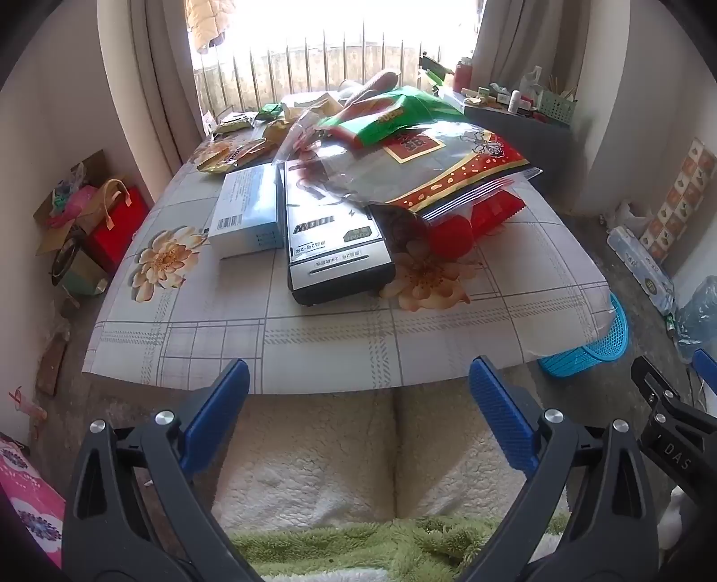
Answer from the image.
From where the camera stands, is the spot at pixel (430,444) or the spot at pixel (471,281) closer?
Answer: the spot at pixel (430,444)
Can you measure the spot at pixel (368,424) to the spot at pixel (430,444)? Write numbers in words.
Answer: five centimetres
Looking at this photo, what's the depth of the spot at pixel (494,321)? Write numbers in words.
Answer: twenty-one centimetres
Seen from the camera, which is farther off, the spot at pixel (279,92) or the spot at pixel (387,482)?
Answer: the spot at pixel (279,92)
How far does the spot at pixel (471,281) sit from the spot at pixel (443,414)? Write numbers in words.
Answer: twelve centimetres
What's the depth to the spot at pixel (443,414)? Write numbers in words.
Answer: nineteen centimetres
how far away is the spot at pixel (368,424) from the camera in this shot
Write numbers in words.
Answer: twenty centimetres
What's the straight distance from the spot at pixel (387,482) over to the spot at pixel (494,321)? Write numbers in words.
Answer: sixteen centimetres
